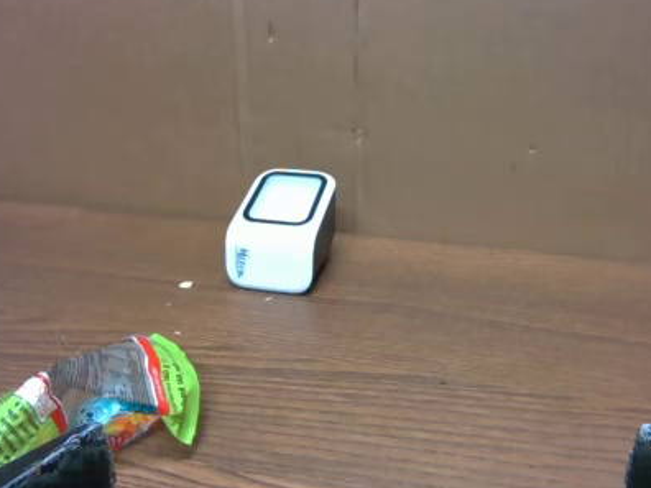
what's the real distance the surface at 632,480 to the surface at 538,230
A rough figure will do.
approx 548 millimetres
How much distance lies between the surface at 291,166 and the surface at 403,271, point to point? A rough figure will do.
199 millimetres
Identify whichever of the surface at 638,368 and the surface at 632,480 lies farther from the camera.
The surface at 638,368 is deeper.
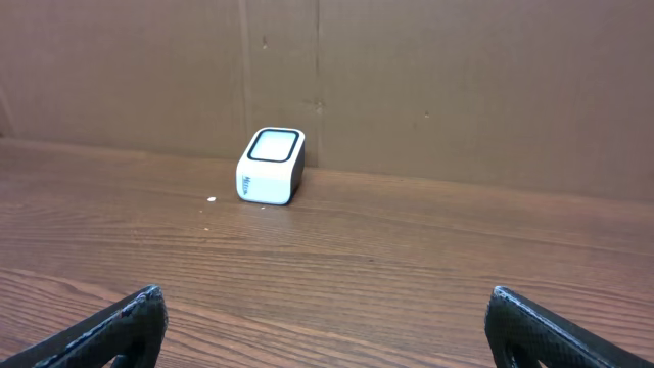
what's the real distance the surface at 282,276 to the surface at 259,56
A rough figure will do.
approx 414 millimetres
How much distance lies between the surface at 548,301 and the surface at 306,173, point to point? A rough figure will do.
423 millimetres
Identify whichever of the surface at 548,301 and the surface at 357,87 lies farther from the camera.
The surface at 357,87 is deeper.
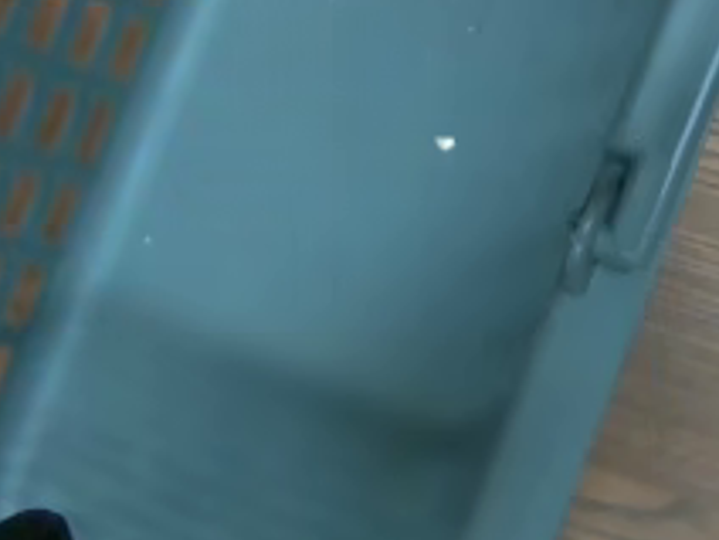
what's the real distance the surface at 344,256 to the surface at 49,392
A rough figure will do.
approx 140 millimetres
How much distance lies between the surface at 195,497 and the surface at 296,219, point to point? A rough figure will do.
123 millimetres
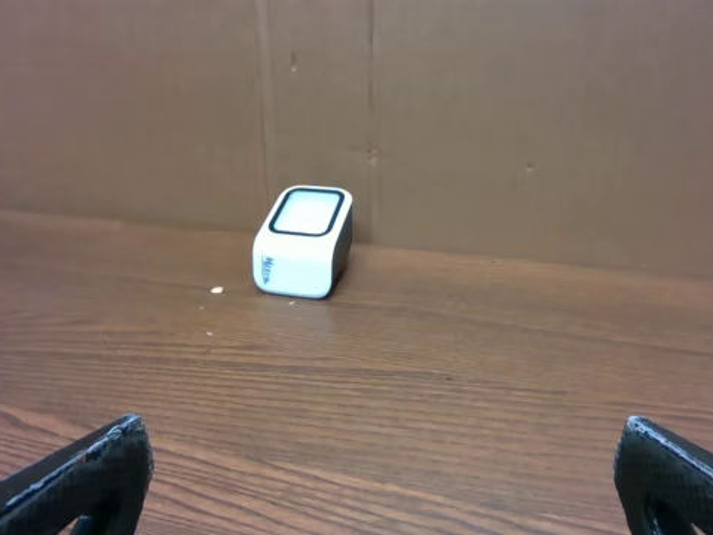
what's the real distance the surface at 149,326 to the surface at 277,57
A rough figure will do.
approx 355 millimetres
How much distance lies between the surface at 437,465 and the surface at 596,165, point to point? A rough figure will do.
409 millimetres
